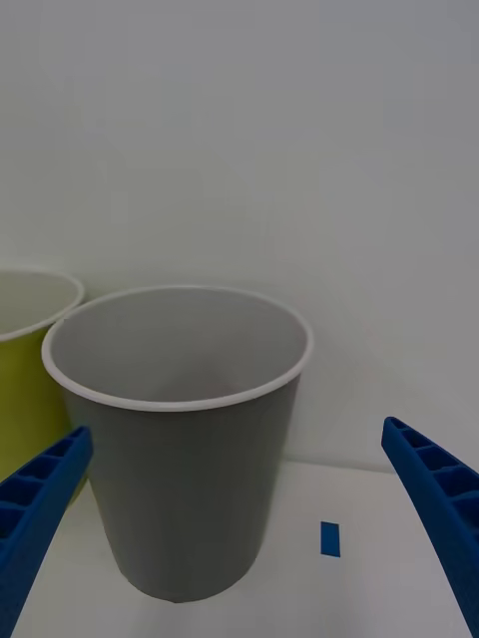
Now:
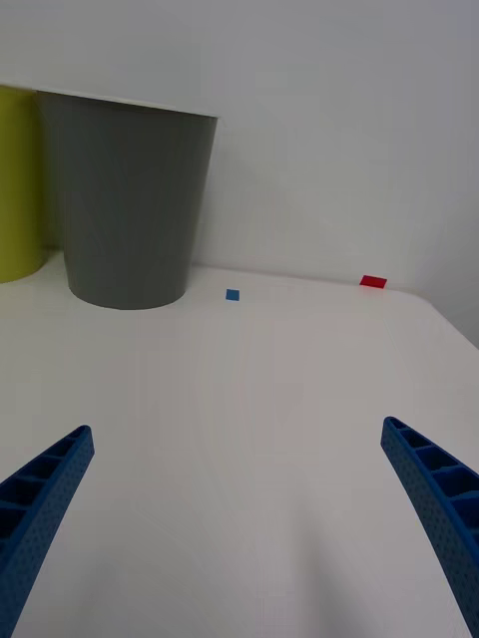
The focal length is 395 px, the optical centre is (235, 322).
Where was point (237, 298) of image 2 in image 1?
[335, 549]
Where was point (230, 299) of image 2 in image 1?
[325, 554]
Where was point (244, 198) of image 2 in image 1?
[342, 384]
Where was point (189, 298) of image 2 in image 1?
[269, 554]
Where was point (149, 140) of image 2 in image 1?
[203, 440]
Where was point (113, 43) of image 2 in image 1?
[164, 217]
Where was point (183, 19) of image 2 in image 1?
[254, 182]
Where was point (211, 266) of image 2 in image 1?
[296, 456]
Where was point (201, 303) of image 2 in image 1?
[286, 569]
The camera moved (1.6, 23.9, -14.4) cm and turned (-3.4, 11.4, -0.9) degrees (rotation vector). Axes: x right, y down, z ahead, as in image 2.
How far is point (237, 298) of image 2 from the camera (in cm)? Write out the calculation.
Match in image 1: (335, 549)
Lens distortion: small
Corrected for the turn = (335, 549) rotated by (3.4, -11.4, 0.9) degrees = (249, 514)
Parallax in y = 514 - 298 = 216 px
Pixels from centre = 514 - 322 = 192 px
Depth = (focal length * move down - pixels from centre * move ahead) / parallax = (395 * 23.9 - 192 * (-14.4)) / 216 = (9440.5 - (-2764.8)) / 216 = 12205.3 / 216 = 56.5 cm
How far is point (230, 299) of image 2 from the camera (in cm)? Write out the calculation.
Match in image 1: (325, 554)
Lens distortion: small
Corrected for the turn = (325, 554) rotated by (3.4, -11.4, 0.9) degrees = (240, 519)
Parallax in y = 519 - 299 = 220 px
Pixels from centre = 519 - 322 = 197 px
Depth = (focal length * move down - pixels from centre * move ahead) / parallax = (395 * 23.9 - 197 * (-14.4)) / 220 = (9440.5 - (-2836.8)) / 220 = 12277.3 / 220 = 55.8 cm
